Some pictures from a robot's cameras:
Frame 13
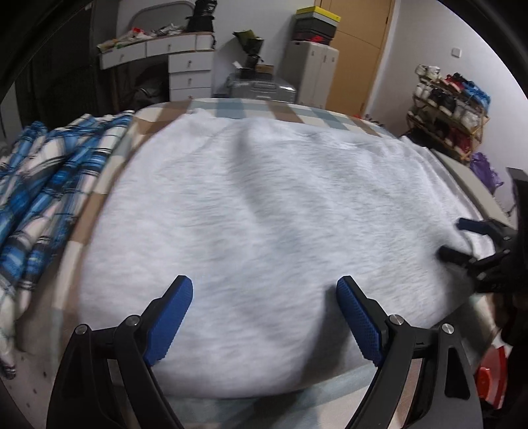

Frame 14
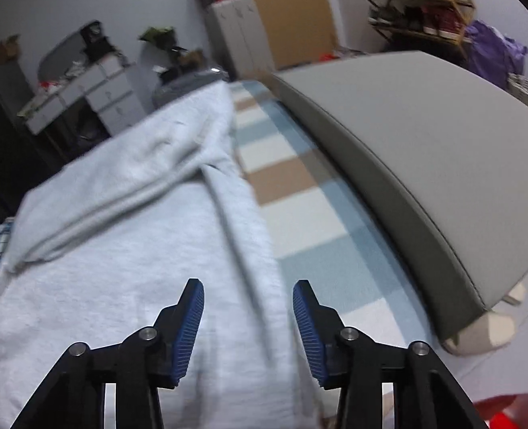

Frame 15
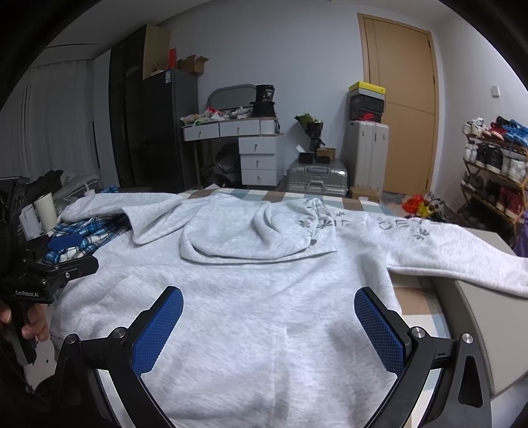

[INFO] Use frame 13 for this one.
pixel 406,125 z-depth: 58.6in
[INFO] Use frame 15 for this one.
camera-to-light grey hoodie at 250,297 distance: 9.8in
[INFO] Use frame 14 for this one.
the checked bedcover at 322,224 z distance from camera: 8.3in
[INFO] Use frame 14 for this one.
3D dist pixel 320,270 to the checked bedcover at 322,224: 1.8in
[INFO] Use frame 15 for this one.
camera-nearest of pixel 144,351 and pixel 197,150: Pixel 144,351
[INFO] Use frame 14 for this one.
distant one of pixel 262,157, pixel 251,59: Pixel 251,59
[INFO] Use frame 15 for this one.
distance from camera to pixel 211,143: 89.0in
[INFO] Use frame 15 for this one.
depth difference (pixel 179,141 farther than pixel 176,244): 58.9in
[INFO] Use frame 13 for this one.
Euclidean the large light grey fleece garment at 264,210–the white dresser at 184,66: 63.8in
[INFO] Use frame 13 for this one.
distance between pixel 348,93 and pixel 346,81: 5.9in
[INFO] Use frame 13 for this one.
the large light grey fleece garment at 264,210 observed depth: 6.0in
